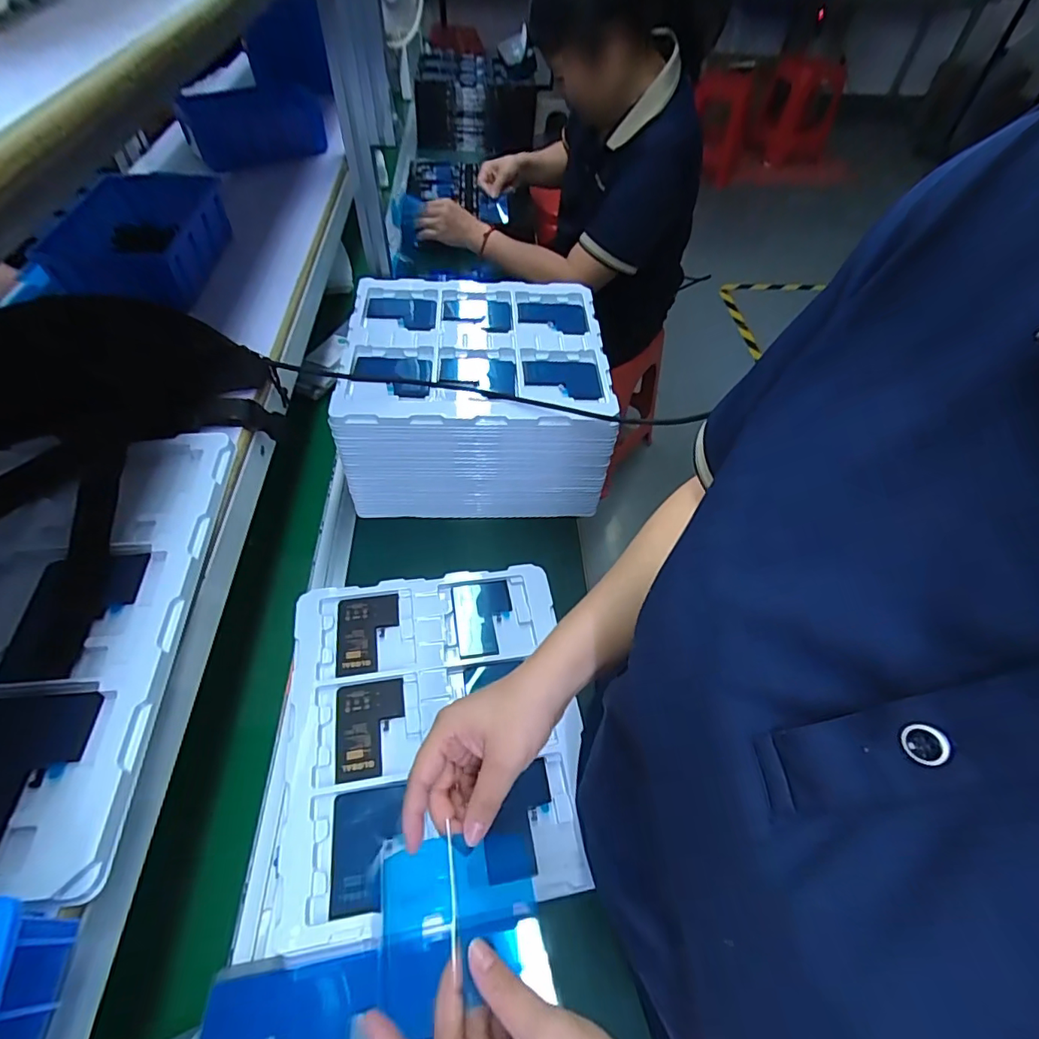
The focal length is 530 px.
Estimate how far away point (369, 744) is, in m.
0.52
